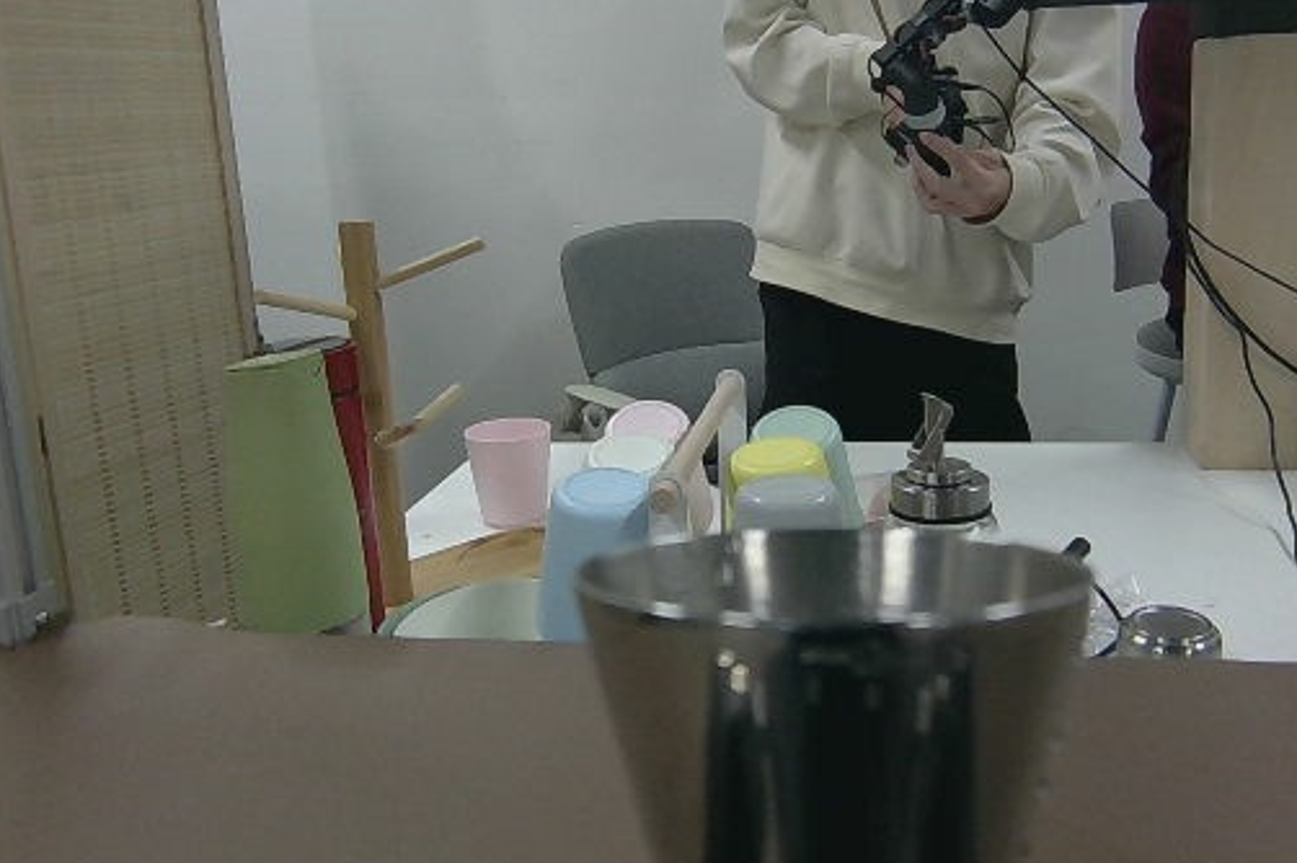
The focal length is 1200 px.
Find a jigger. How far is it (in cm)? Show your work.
Pixel: (825, 815)
Opposite edges: (621, 745), (1047, 745)
Size in the image = 1047 − 621 = 426 px
True size ≈ 9.1 cm
Distance from the camera = focal length × true size / size in the image = 1200 × 9.1 / 426 = 25.6 cm
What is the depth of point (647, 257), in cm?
217.1
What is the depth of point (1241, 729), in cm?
48.6
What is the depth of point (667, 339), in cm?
224.6
